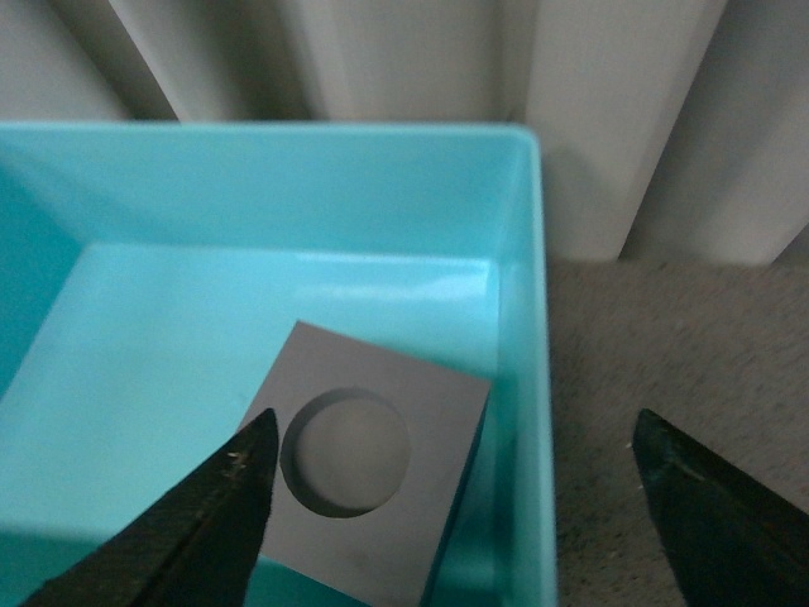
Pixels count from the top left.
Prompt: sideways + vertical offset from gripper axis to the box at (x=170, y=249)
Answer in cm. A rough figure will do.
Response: left 17 cm / down 7 cm

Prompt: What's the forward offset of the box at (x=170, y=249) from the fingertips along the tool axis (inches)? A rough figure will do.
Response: 10 in

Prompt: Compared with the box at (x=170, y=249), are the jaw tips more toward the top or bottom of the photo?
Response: bottom

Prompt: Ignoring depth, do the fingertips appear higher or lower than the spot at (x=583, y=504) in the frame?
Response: higher

